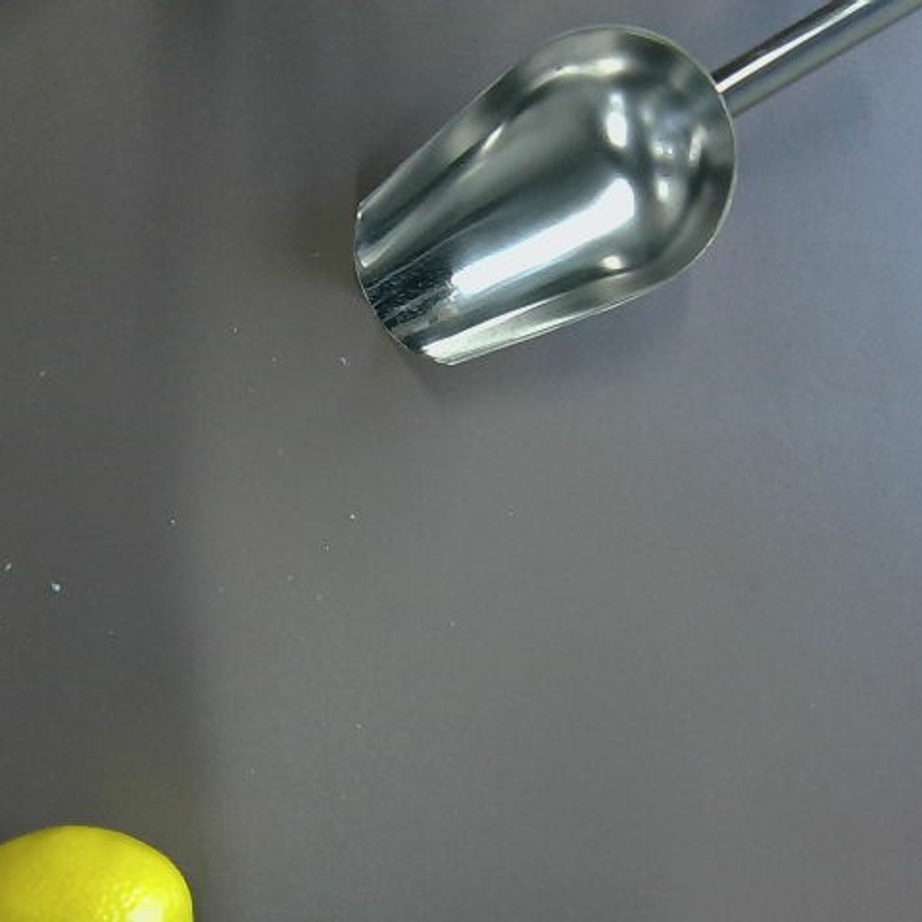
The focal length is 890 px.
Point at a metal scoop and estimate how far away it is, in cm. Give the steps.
Position in the image: (554, 194)
Opposite edges: (550, 43), (716, 234)
Size in the image = sqrt((716 - 550)^2 + (234 - 43)^2) = 253 px
Actual size ≈ 9.2 cm
Depth = focal length * actual size / size in the image = 890 * 9.2 / 253 = 32.4 cm
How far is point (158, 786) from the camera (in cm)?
35.4
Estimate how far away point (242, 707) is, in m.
0.36
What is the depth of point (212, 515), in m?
0.35
